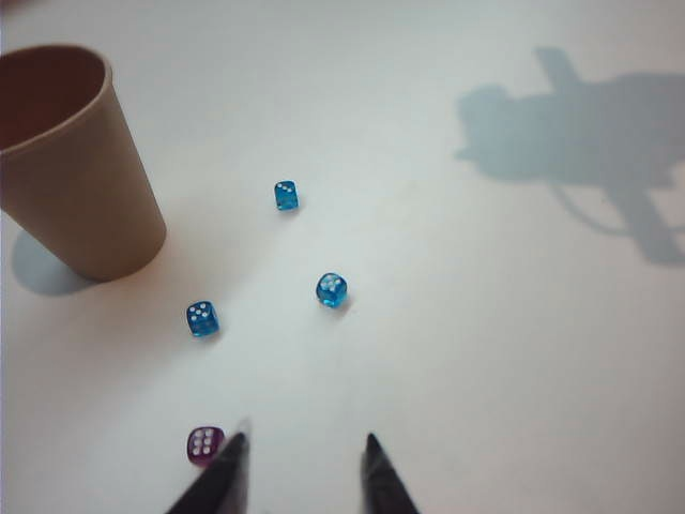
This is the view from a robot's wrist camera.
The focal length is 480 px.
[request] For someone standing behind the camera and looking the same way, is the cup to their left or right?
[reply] left
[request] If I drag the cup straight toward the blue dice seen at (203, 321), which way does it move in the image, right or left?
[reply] right
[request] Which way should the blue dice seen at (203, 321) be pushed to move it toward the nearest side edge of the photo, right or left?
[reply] left
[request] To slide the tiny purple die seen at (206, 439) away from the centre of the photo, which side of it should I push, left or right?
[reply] right
